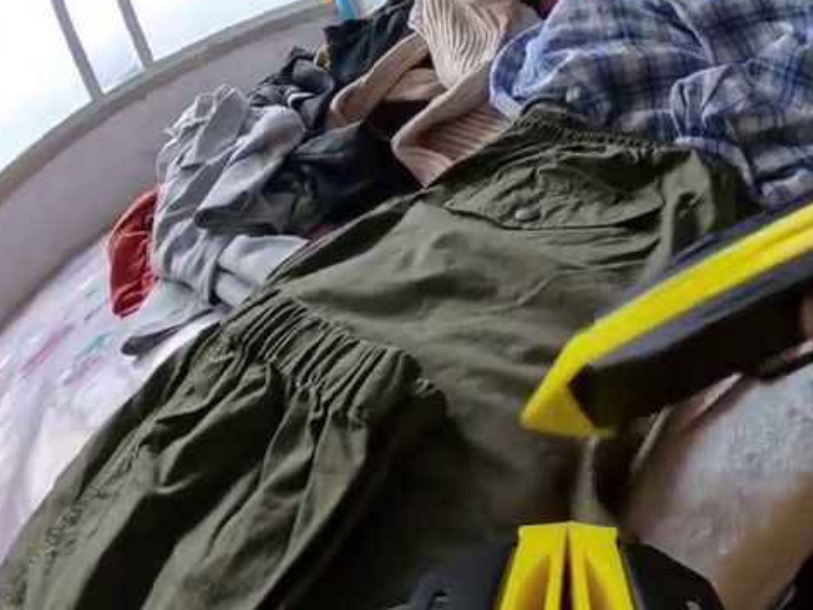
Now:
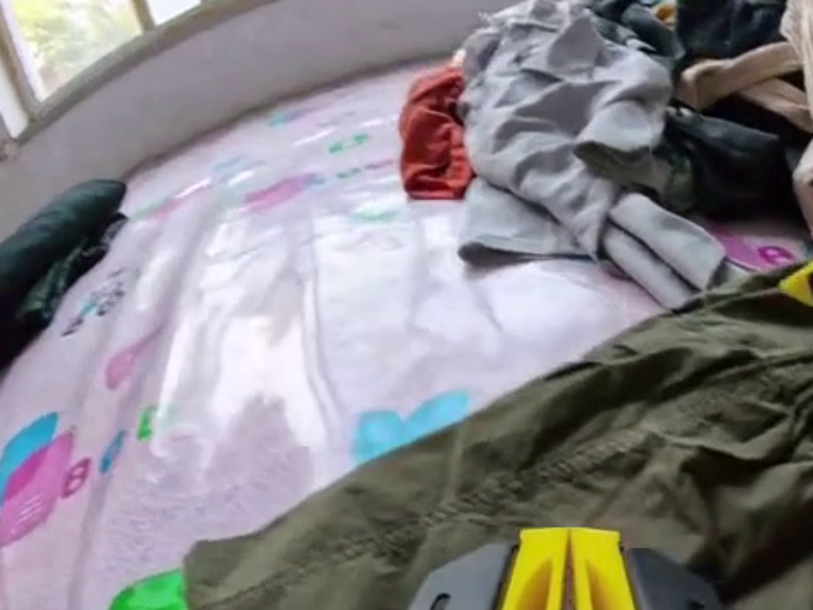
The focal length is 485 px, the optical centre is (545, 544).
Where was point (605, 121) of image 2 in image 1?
[221, 184]
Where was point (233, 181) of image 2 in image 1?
[23, 349]
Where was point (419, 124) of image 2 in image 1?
[123, 249]
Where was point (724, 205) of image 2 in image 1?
[341, 205]
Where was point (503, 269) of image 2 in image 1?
[158, 349]
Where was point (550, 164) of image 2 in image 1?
[185, 243]
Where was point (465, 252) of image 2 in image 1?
[128, 347]
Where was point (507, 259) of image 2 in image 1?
[161, 339]
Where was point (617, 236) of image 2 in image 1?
[222, 279]
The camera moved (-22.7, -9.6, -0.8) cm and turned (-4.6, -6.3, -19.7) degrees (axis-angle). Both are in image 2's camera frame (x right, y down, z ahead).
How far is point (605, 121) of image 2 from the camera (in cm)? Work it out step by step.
Match in image 1: (221, 184)
Lens distortion: too large to triangulate
Depth by eye ≈ 38.5 cm
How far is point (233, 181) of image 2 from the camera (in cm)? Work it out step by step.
Match in image 1: (23, 349)
Lens distortion: too large to triangulate
Depth by eye ≈ 69.0 cm
